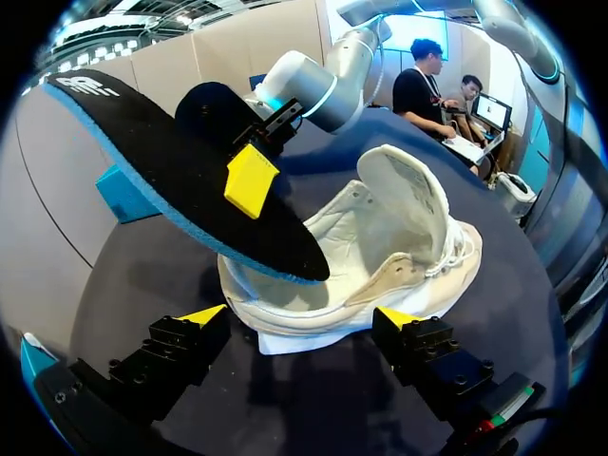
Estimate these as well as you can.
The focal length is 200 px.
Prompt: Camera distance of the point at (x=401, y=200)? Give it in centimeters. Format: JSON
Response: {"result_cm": 13.1}

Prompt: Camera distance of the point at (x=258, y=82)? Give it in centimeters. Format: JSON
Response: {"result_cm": 121.9}

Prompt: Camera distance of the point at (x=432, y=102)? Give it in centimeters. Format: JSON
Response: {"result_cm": 88.0}

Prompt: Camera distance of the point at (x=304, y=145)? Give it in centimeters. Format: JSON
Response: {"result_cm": 49.8}

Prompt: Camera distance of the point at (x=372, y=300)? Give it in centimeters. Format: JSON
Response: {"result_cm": 11.7}

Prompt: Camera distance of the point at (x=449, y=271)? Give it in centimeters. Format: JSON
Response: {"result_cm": 14.8}

